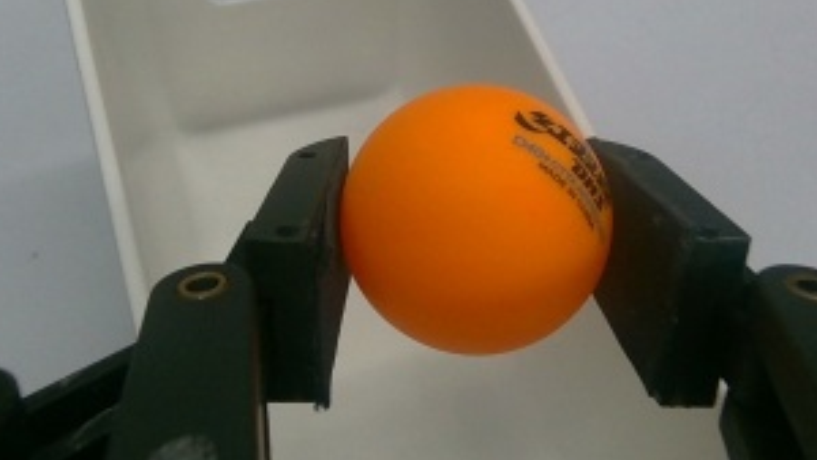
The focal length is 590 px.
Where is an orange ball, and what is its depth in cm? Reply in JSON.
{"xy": [475, 197], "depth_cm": 7.9}
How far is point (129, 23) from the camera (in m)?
0.163
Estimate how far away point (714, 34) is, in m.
0.277
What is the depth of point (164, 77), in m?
0.191
